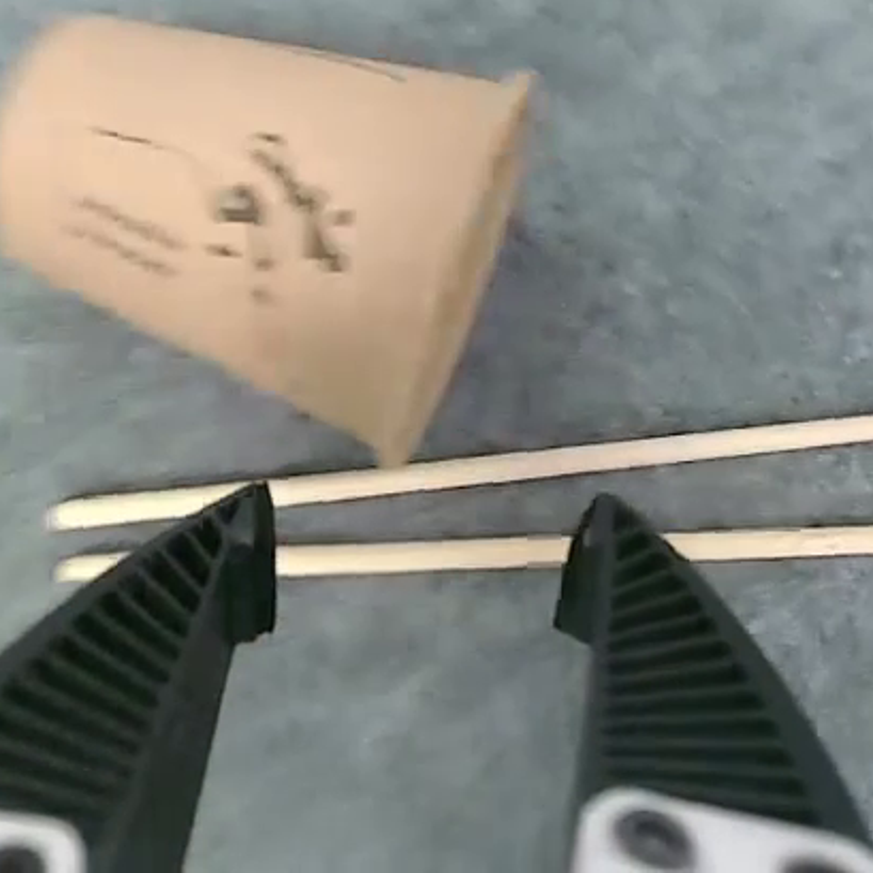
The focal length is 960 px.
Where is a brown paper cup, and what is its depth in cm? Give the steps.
Pixel: (261, 223)
Edges: (224, 366), (270, 43)
Size in pixels = √((270 - 224)² + (366 - 43)²) = 326 px
Physical size ≈ 6.1 cm
Depth = focal length · physical size / size in pixels = 960 · 6.1 / 326 = 18.0 cm
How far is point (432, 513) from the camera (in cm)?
20.8
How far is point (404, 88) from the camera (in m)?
0.166
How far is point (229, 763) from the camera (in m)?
0.197
